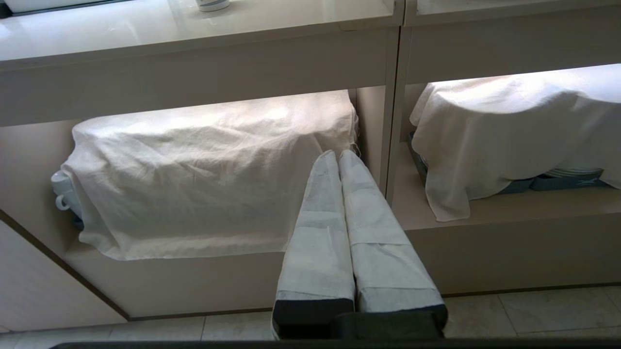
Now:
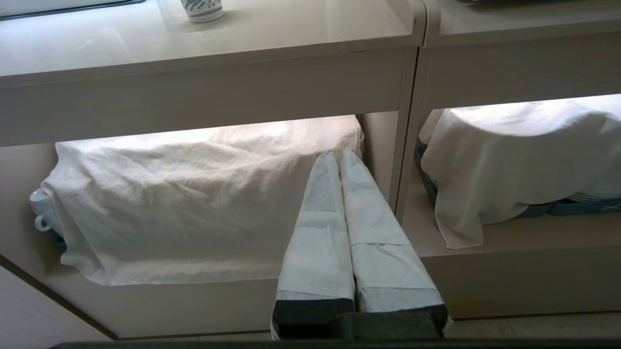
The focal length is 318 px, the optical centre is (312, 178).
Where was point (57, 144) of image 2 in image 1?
[74, 131]
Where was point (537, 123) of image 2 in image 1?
[516, 103]
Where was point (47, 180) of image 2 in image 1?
[66, 163]
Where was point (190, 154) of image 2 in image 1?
[198, 137]
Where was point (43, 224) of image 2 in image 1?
[63, 203]
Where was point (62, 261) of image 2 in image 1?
[80, 239]
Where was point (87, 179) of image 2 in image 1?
[103, 162]
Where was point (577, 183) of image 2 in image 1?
[554, 158]
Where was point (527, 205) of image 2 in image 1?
[510, 181]
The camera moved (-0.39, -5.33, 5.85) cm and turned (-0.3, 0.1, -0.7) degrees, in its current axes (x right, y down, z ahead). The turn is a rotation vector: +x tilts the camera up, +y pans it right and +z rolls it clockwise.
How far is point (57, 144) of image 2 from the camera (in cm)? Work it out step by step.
In image 1: (74, 131)
Lens distortion: small
Corrected for the turn = (74, 131) rotated by (0.3, -0.1, 0.7) degrees = (74, 126)
Disparity in y = 126 − 144 = -18 px
Pixels from centre = 126 − 178 = -52 px
Depth = (focal length × move down − pixels from centre × move ahead) / disparity = (318 × (-5.33) − (-52) × 5.85) / (-18) = (-1694.94 − (-304.2)) / (-18) = -1390.74 / (-18) = 77.3 cm
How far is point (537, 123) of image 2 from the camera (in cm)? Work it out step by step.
In image 1: (516, 103)
Lens distortion: small
Corrected for the turn = (516, 103) rotated by (0.3, -0.1, 0.7) degrees = (516, 104)
Disparity in x = 516 − 537 = -21 px
Pixels from centre = 516 − 312 = 204 px
Depth = (focal length × move right − pixels from centre × move ahead) / disparity = (318 × (-0.39) − 204 × 5.85) / (-21) = (-124.02 − 1193.4) / (-21) = -1317.42 / (-21) = 62.7 cm
